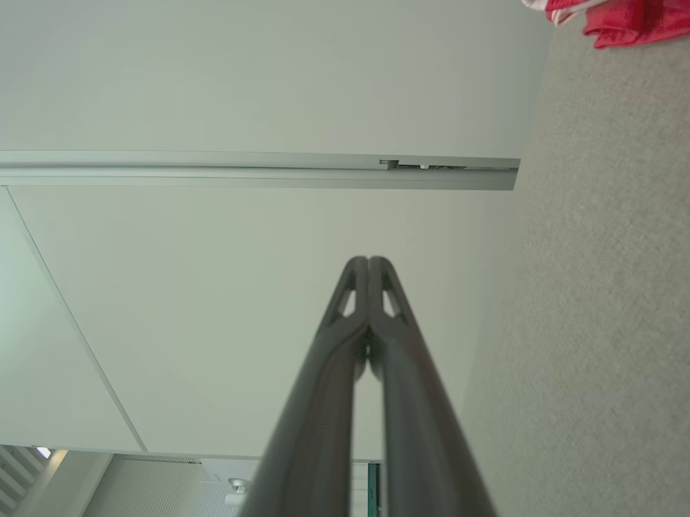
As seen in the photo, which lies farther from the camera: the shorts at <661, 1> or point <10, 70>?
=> point <10, 70>
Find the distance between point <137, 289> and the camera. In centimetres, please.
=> roughly 92 centimetres
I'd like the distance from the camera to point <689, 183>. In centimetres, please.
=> roughly 15 centimetres
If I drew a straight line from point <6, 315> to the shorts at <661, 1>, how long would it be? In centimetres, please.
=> roughly 133 centimetres
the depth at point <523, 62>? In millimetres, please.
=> roughly 562 millimetres
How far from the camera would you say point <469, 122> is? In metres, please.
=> roughly 0.63 metres
